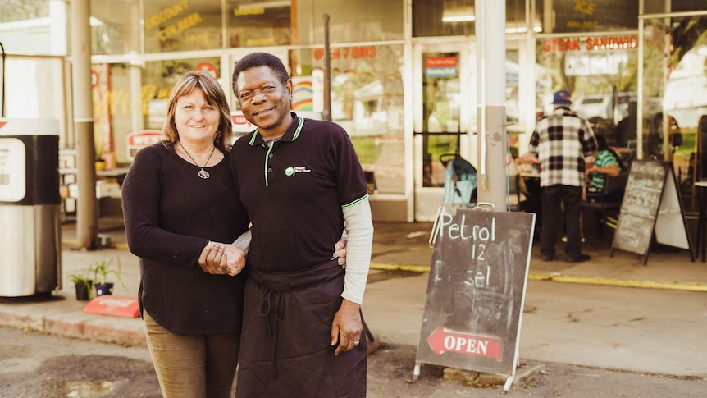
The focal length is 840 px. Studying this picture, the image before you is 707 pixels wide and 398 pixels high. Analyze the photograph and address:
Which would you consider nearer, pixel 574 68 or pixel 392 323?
pixel 392 323

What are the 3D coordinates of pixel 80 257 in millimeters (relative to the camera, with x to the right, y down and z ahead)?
(-3370, 720, 10430)

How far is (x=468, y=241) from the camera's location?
18.0ft

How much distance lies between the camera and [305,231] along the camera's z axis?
3.10 m

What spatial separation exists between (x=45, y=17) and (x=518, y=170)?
880cm

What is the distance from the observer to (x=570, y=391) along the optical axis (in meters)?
5.24

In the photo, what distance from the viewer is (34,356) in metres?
6.42

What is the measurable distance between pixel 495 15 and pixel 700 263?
4.92 meters

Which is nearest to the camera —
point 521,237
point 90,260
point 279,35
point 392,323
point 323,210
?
point 323,210

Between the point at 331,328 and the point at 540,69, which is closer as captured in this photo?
the point at 331,328

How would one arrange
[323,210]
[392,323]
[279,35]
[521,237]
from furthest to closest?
[279,35]
[392,323]
[521,237]
[323,210]

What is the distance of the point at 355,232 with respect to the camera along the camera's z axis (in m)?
3.19

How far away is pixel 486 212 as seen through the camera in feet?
17.9

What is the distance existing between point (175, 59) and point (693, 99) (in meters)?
8.00

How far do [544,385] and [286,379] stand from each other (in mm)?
2679

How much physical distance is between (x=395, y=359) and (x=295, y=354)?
2.94 meters

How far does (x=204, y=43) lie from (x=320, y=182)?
11189 mm

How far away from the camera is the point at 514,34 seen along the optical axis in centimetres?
1205

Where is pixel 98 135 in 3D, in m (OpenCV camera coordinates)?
(-4.40, -1.09, 14.54)

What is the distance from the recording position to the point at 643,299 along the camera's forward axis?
7.71 metres

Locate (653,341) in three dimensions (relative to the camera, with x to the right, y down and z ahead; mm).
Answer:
(2227, 1060, 6270)

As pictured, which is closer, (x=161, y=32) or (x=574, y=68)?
(x=574, y=68)

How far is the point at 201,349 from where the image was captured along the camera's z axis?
11.1 feet
